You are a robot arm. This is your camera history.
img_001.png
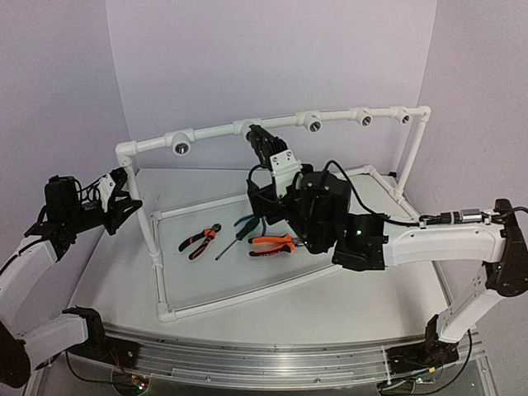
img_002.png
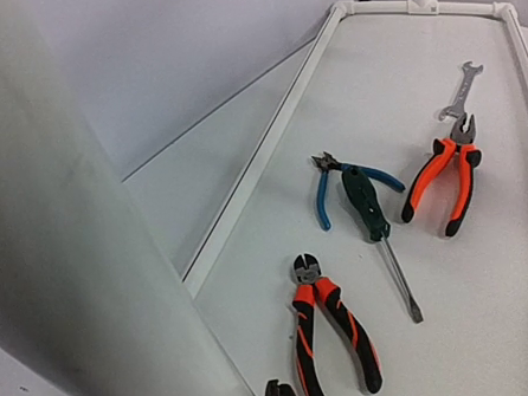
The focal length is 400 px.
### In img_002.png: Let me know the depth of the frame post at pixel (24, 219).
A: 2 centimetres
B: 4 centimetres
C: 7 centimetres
B

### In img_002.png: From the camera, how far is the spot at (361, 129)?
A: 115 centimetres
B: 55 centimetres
B

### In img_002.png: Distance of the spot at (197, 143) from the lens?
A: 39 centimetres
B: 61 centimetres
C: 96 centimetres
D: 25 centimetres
B

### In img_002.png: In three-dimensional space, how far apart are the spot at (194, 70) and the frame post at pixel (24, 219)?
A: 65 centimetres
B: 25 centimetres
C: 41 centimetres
A

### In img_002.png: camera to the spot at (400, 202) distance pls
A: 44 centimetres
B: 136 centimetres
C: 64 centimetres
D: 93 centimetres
A

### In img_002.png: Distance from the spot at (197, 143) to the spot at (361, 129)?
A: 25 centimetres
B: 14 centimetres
A

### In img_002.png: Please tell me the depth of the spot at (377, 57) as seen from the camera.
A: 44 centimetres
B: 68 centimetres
B

